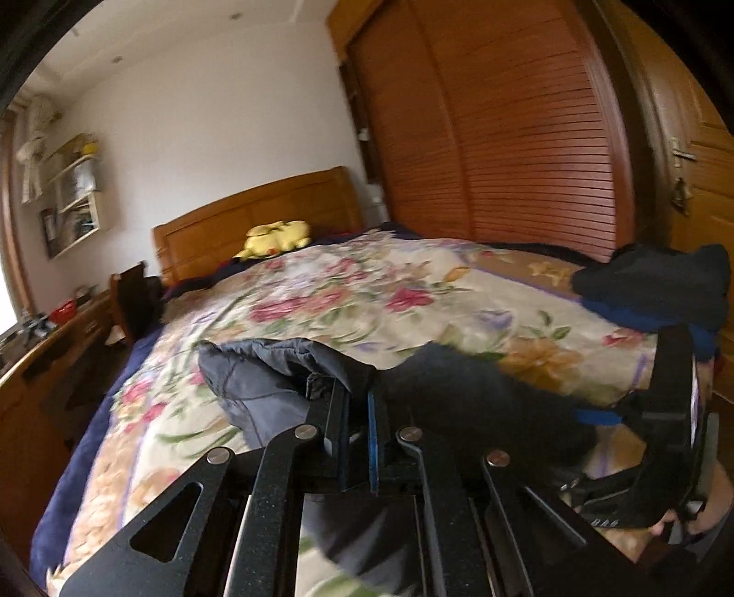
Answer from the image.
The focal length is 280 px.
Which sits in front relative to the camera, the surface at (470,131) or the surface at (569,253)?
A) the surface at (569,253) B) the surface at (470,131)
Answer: A) the surface at (569,253)
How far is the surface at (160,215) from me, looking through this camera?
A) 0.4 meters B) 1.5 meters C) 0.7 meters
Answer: B) 1.5 meters
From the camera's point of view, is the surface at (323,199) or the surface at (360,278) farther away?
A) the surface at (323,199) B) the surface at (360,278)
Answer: A) the surface at (323,199)
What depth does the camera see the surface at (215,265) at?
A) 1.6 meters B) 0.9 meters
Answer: A) 1.6 meters
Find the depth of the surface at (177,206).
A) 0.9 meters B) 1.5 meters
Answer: B) 1.5 meters
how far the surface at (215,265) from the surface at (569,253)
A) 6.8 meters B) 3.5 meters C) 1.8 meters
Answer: C) 1.8 meters
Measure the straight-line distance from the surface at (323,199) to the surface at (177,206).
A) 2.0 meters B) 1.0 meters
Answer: B) 1.0 meters
